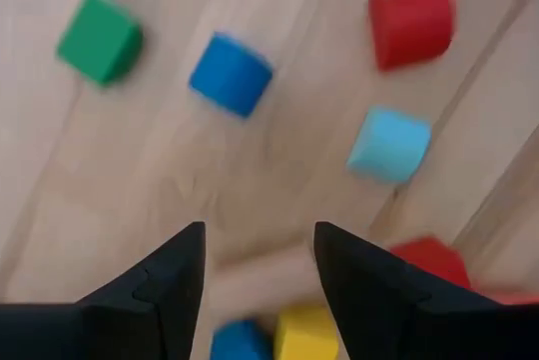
To line up with the yellow cube @ column 306, row 333, does the gripper go right or left? Right
Does pushing the gripper 4 in ahead make its fingertips overshoot the plain wooden cylinder @ column 254, row 285? Yes or no? Yes
Express, in the camera's frame, the shift needed to bring the plain wooden cylinder @ column 254, row 285 to the location of the yellow cube @ column 306, row 333: left/right, up/down, forward/back. Answer in inches. 1.1 in right, 0.9 in down, 0.3 in back
